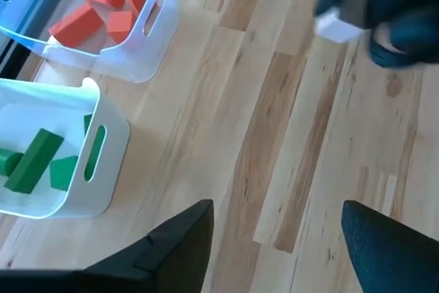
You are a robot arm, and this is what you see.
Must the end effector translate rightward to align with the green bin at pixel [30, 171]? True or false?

false

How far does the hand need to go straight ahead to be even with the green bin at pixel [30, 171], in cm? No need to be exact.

21

